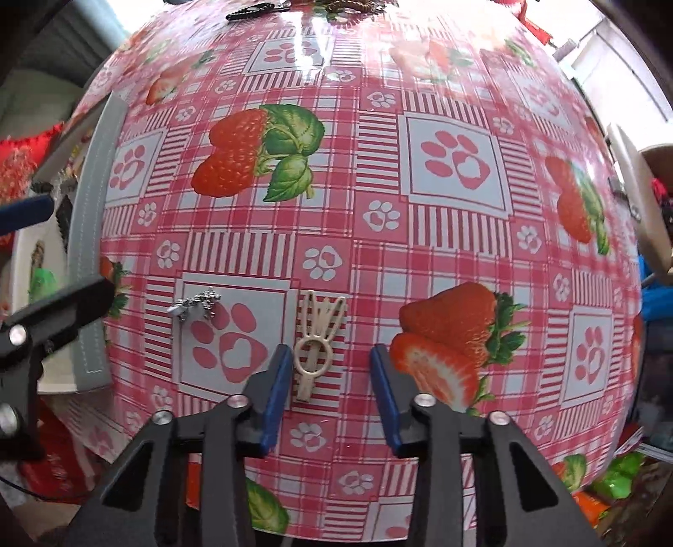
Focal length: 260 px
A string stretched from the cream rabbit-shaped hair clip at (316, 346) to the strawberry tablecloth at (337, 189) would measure 85 millimeters.
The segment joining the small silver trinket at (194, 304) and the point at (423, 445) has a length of 129 millimeters.
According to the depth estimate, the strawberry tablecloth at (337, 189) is 137 millimeters from the camera.
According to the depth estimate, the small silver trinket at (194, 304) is 131 millimeters from the camera.
